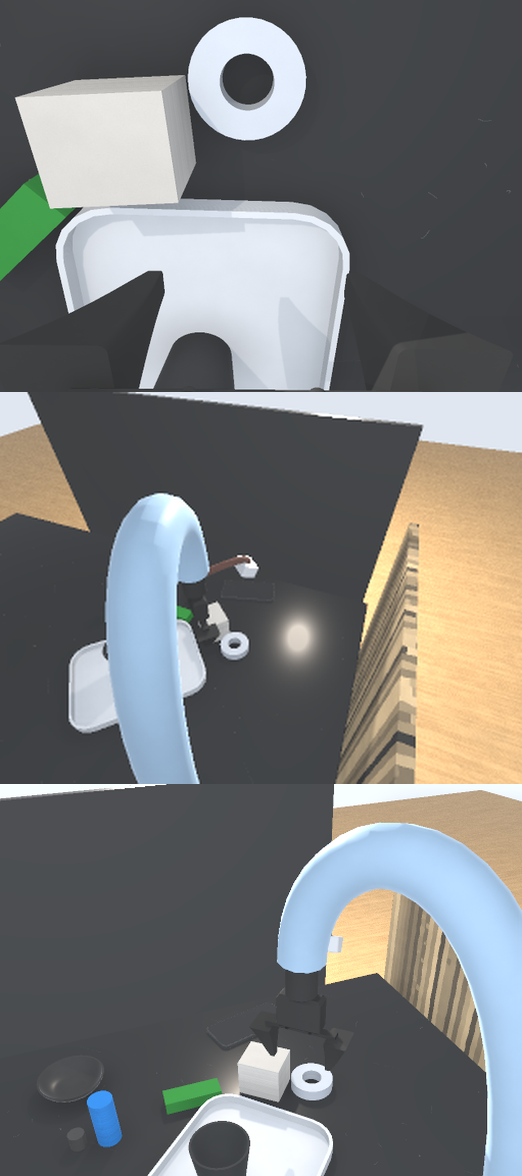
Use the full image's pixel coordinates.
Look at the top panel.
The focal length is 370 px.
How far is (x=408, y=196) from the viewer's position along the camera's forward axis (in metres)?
0.266

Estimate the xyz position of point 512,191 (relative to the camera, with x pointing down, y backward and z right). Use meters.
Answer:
(-0.003, -0.265, 0.183)

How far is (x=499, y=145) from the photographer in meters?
0.251

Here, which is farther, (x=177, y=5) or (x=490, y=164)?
(x=490, y=164)

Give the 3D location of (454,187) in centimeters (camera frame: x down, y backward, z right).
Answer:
(-0.6, -26.4, 13.9)

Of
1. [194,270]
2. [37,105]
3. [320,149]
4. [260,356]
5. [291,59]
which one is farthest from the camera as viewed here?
[260,356]

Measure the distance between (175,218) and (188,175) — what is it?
53mm

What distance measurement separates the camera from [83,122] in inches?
6.97

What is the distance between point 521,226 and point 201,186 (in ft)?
0.797

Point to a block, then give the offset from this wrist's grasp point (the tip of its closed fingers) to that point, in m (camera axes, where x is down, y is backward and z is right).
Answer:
[111, 140], offset (-0.065, -0.023, -0.071)

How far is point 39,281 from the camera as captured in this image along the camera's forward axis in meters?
0.293

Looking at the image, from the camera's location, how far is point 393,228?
0.910 feet

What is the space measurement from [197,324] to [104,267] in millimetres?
90

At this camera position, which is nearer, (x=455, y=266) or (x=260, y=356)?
(x=455, y=266)

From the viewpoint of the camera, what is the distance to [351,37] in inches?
8.72

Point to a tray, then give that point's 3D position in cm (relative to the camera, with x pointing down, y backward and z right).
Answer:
(222, 280), at (6.7, -29.1, -3.1)

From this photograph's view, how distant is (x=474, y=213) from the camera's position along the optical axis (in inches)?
10.73

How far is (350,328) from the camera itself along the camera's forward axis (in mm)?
318

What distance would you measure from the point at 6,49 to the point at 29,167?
7.6 centimetres
